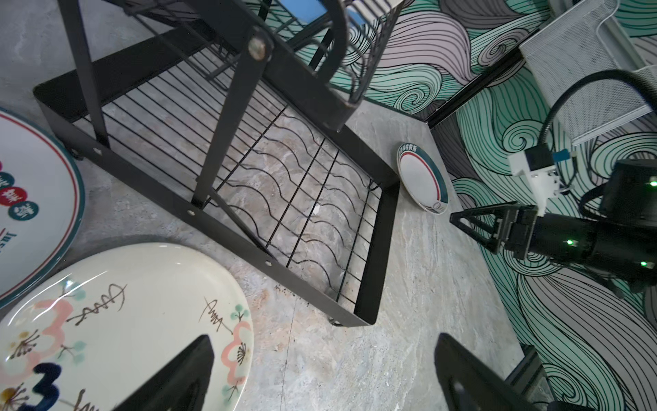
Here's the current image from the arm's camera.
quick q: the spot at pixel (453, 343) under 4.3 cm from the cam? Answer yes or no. no
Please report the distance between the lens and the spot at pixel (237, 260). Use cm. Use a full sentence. Looking through the camera, the spot at pixel (237, 260) is about 30.2 cm away.
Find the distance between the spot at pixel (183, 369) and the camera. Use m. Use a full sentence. The distance from the camera to the spot at pixel (183, 369) is 0.074 m.
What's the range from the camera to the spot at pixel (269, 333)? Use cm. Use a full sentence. The spot at pixel (269, 333) has a depth from the camera of 29.1 cm.
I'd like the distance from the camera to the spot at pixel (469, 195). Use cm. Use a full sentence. The spot at pixel (469, 195) has a depth from the camera of 77.6 cm.
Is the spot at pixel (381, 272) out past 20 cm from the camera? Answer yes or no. yes
